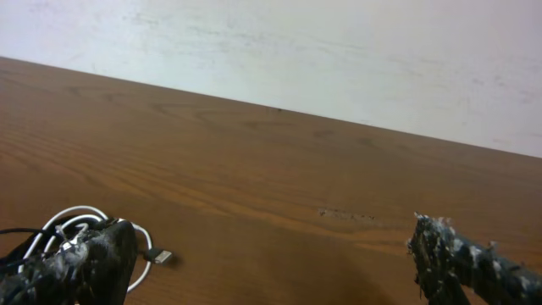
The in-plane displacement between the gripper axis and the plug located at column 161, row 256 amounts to 10.3 centimeters to the left and 12.7 centimeters down.
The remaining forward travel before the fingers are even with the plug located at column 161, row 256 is 12.2 centimeters.
